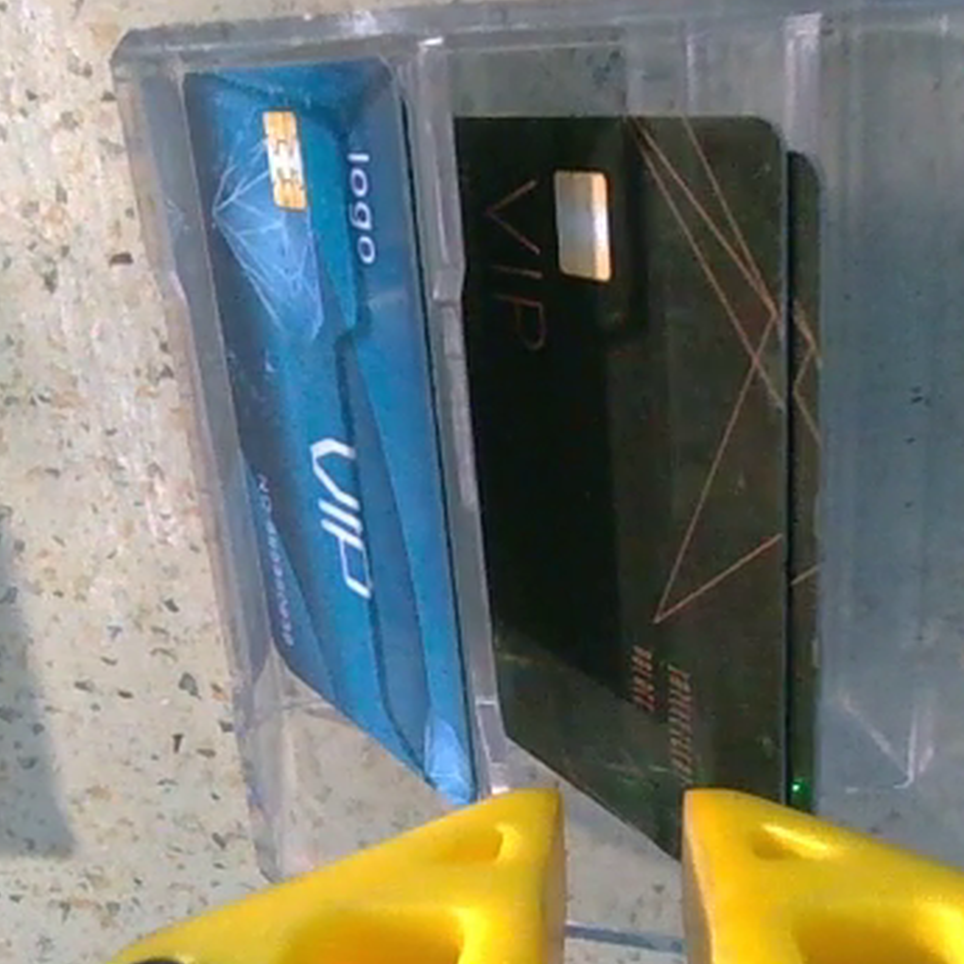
Knock the black card located at x=632, y=482 into the blue card located at x=339, y=482: which way does the blue card located at x=339, y=482 go on camera, right or left? left
If a scanner moves across this frame left to right, which of the blue card located at x=339, y=482 or the black card located at x=632, y=482 gets scanned earlier? the blue card
